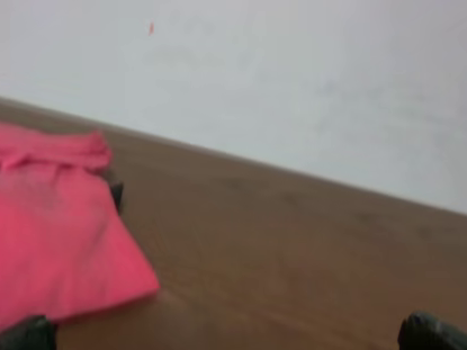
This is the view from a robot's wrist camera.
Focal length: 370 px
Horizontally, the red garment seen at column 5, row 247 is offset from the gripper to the left.
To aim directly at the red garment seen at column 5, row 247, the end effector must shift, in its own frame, down.
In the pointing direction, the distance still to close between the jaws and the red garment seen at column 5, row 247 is 0.136 meters.
